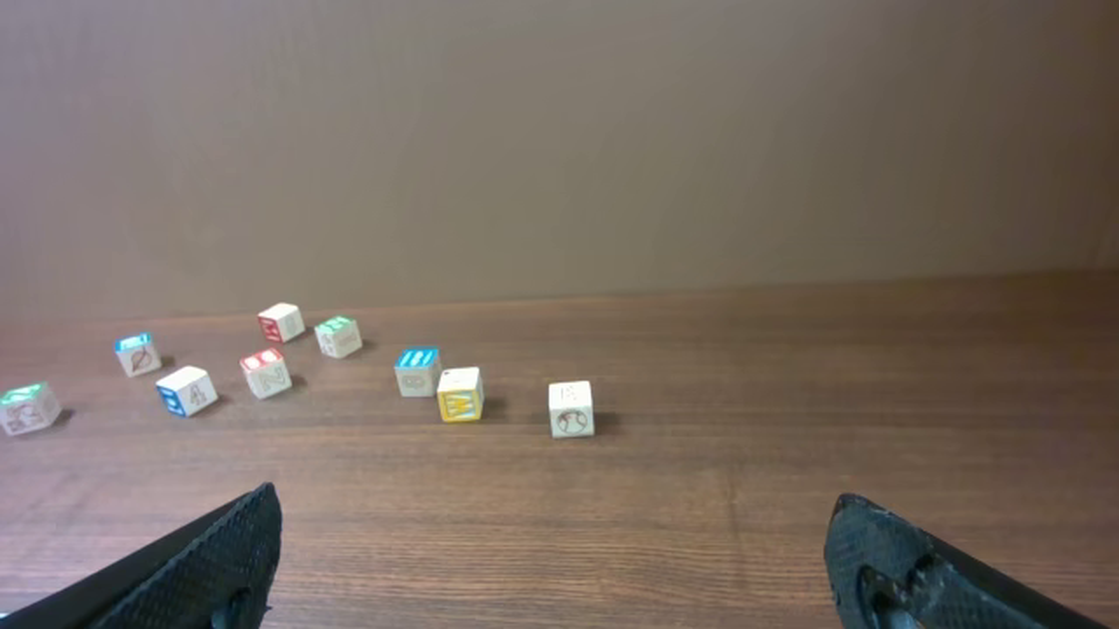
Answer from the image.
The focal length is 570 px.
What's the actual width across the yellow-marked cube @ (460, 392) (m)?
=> approximately 0.035 metres
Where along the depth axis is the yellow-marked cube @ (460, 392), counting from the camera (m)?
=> approximately 0.431 metres
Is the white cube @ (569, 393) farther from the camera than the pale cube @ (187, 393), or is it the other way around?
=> the pale cube
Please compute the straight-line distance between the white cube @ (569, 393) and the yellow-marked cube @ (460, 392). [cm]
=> approximately 8.5 centimetres
